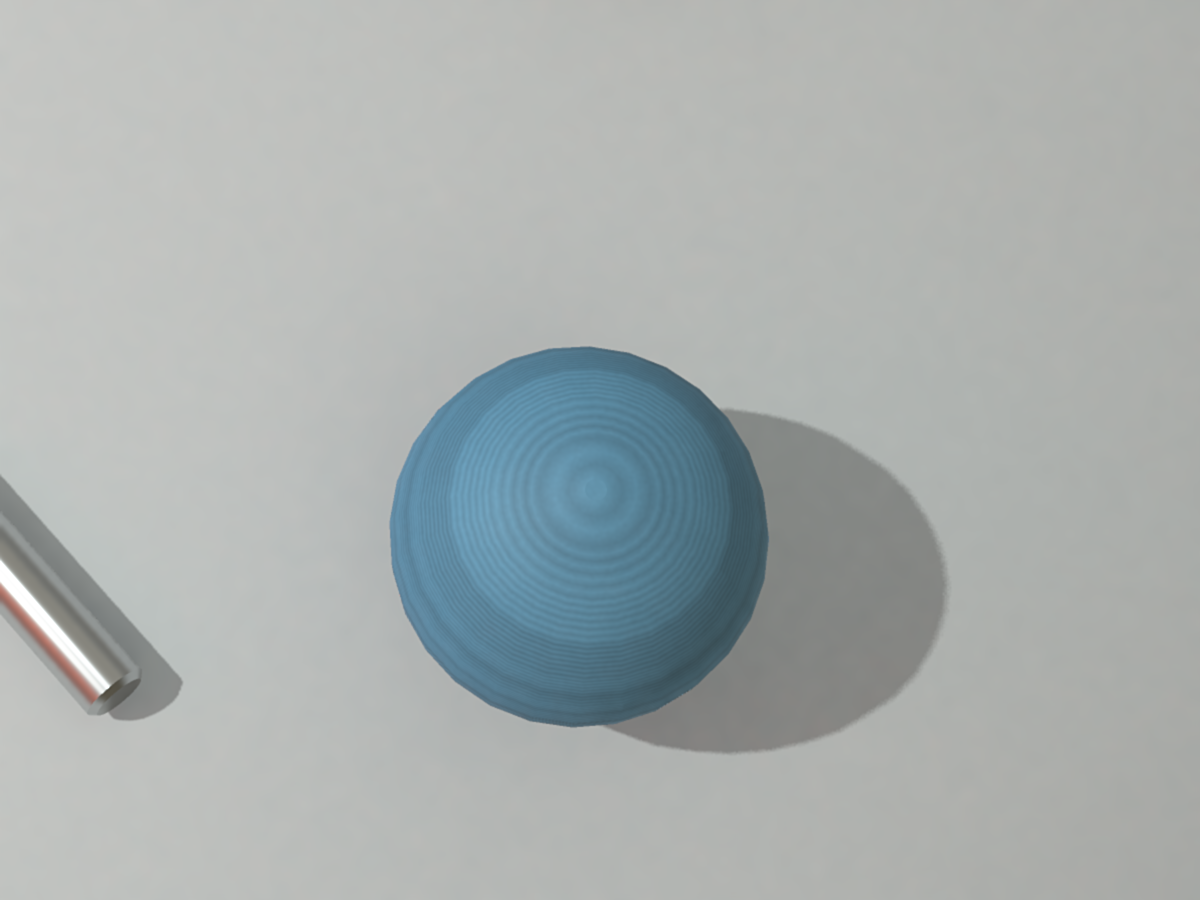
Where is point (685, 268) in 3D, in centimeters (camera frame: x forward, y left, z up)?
(28.2, -1.5, 3.2)

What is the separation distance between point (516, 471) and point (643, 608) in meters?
0.025

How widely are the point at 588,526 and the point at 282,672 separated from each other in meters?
0.073

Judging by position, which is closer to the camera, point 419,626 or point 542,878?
point 419,626

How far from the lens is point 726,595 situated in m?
0.221

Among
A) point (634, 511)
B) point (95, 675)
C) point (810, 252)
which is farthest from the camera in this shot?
point (810, 252)

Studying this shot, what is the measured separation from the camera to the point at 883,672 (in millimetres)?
266

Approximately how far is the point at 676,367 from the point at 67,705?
115 mm

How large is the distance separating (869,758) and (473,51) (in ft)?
0.473

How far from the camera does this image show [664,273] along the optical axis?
0.925ft

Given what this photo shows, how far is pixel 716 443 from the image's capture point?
223mm

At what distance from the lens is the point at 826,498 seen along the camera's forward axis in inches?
10.76

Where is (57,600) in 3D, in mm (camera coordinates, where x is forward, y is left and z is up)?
(247, 85, -24)

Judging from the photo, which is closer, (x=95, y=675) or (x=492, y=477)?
(x=492, y=477)

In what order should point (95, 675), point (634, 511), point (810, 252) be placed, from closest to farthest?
point (634, 511) → point (95, 675) → point (810, 252)

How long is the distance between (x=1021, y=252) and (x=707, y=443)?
98 millimetres

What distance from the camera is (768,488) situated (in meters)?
0.273

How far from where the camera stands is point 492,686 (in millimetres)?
223

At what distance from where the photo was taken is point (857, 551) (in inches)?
10.69

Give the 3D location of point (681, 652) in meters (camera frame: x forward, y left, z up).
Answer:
(0.219, -0.011, -0.028)

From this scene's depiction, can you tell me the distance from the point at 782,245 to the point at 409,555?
0.330 feet

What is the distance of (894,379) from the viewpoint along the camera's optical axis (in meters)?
0.280
